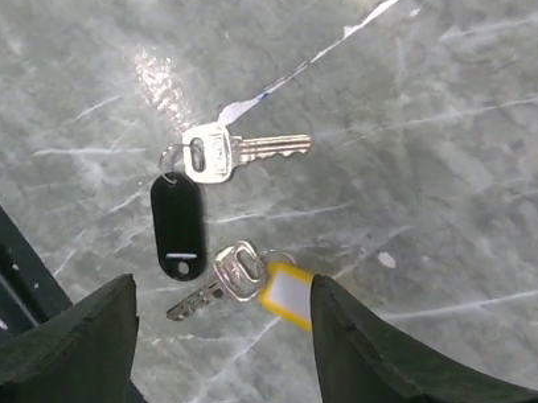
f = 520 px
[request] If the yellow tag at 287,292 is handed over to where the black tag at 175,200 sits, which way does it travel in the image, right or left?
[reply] left
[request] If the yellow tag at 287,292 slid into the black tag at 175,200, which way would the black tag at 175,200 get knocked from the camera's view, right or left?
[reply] left
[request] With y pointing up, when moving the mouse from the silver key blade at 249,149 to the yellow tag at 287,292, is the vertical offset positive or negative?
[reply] negative
